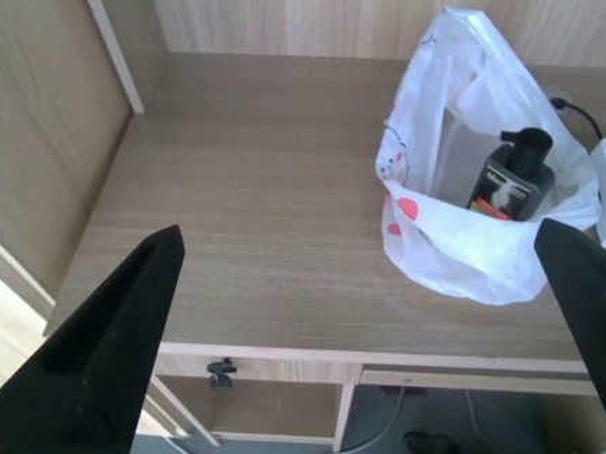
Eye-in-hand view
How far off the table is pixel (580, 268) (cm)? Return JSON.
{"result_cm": 31.9}

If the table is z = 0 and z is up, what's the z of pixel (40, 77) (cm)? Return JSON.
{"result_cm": 13.3}

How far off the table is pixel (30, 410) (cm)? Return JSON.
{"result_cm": 33.3}

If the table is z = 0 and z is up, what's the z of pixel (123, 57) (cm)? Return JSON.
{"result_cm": 8.3}

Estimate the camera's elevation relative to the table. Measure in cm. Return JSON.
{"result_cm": 40.9}

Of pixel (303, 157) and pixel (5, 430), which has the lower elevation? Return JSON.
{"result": "pixel (303, 157)"}

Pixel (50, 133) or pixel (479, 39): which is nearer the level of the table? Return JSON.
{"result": "pixel (50, 133)"}

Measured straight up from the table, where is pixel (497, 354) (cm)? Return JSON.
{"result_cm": 0.0}

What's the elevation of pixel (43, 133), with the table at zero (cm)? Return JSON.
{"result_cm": 9.4}

